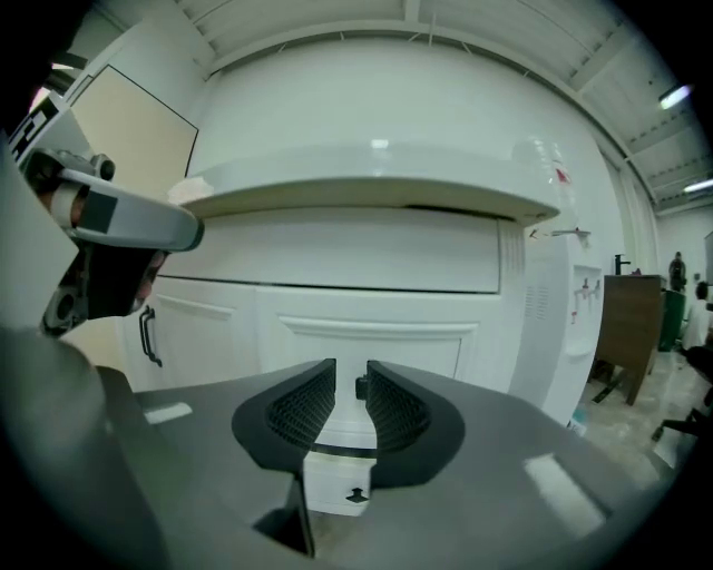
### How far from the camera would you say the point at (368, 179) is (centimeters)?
13.4cm

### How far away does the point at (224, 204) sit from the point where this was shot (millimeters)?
161mm

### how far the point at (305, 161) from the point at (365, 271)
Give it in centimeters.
12.4cm

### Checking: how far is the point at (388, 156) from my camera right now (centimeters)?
12.7cm

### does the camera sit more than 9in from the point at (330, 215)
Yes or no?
no

